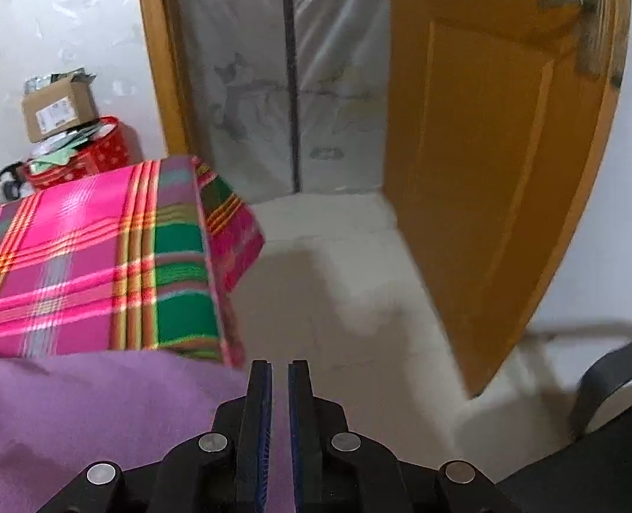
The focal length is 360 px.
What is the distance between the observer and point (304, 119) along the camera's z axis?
1413 millimetres

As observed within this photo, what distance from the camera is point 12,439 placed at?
111mm

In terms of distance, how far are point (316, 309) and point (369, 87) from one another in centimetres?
91.7

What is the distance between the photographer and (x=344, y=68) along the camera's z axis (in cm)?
129.8

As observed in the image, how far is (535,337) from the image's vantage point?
3.096ft

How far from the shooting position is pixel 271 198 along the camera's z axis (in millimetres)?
1637

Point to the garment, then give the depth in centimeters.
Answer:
[20,432], 11.5 centimeters

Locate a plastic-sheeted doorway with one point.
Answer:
(285, 20)

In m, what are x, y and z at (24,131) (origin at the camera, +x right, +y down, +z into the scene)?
(-0.971, -0.449, 0.883)

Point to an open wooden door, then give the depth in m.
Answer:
(491, 109), 0.686 m

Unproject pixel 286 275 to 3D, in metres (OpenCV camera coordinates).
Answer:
(-0.106, 0.067, 1.284)

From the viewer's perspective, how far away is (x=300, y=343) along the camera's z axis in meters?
1.062

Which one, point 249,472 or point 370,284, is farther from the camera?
point 370,284

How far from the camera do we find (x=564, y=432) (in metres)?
0.767

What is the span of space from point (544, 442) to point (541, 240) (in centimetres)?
60.3

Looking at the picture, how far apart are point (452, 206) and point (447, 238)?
0.338 ft

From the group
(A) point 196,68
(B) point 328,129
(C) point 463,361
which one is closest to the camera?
(C) point 463,361

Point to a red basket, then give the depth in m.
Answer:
(91,156), 0.803 m

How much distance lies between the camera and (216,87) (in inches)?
49.06

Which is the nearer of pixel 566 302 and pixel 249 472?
pixel 249 472

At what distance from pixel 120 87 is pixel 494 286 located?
1.174 metres
